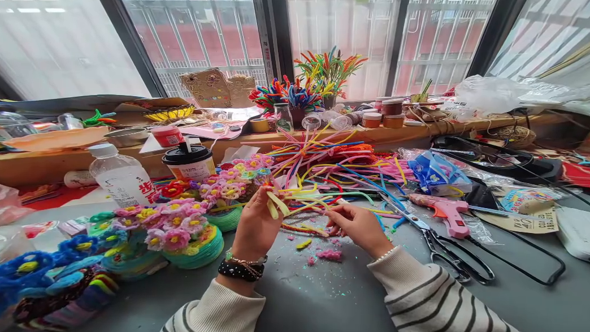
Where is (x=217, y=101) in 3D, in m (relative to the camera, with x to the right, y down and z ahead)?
(-0.453, -0.507, 1.043)

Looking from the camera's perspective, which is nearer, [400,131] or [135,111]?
[400,131]

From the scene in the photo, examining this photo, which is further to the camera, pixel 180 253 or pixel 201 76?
pixel 201 76

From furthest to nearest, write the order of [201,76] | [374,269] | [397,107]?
[201,76], [397,107], [374,269]

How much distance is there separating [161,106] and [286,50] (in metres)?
0.730

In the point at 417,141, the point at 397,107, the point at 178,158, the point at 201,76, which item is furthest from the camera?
the point at 201,76

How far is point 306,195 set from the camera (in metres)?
0.431

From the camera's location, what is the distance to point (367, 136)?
1.845ft

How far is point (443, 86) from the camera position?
117.4 cm

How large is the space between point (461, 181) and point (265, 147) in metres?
0.493

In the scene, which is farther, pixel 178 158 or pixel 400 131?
pixel 400 131

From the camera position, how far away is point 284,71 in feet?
3.076

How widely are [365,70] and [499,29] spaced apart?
0.786 metres

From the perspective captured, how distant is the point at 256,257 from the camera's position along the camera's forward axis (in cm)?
24.5

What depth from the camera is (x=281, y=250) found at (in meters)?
0.328

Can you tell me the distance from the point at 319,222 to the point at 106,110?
1165 millimetres

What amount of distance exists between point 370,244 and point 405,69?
1476 millimetres

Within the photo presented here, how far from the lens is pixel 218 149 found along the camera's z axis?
1.852 feet

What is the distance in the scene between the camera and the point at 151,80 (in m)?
0.969

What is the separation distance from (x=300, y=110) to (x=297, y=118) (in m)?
0.043

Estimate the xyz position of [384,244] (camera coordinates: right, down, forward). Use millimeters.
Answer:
(120, 137, 245)

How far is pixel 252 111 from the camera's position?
853mm

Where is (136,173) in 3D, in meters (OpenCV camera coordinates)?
(-0.283, 0.015, 0.348)
